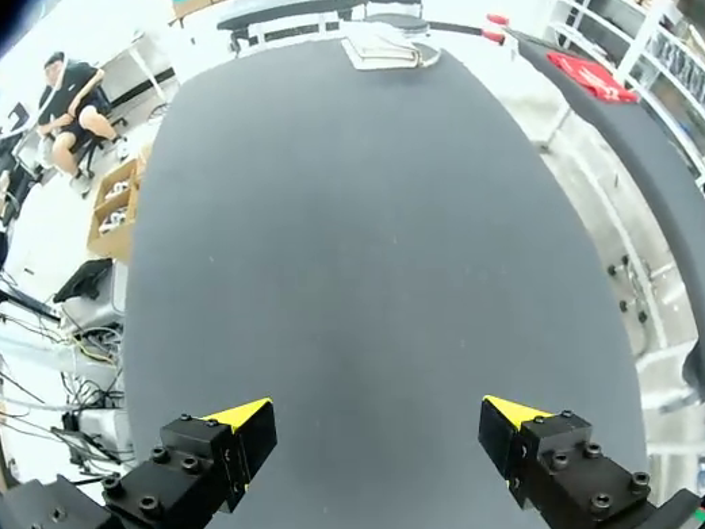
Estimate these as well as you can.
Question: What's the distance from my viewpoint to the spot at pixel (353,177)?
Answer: 36.9 centimeters

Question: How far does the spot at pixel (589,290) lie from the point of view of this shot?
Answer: 29.9 centimeters

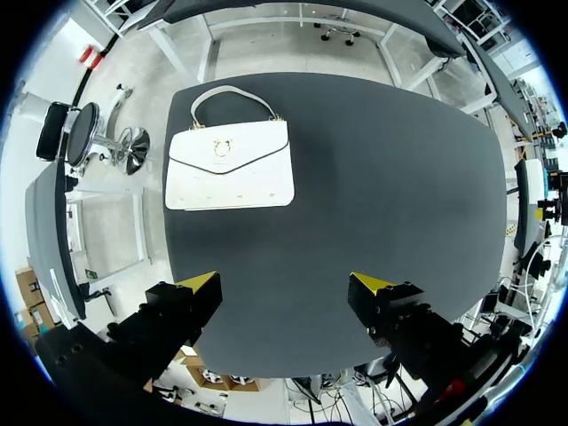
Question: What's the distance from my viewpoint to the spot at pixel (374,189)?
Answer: 32.5 centimeters

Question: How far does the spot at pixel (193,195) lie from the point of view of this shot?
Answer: 25.5 centimeters

